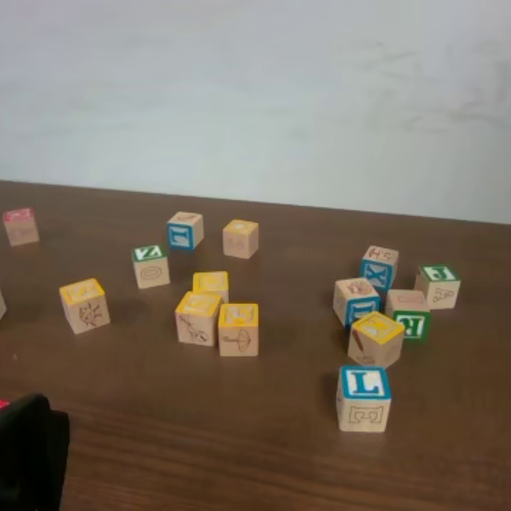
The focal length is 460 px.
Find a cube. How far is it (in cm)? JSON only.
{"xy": [84, 304], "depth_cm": 38.1}
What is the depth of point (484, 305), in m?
0.438
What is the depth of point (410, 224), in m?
0.592
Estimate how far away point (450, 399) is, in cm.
33.3
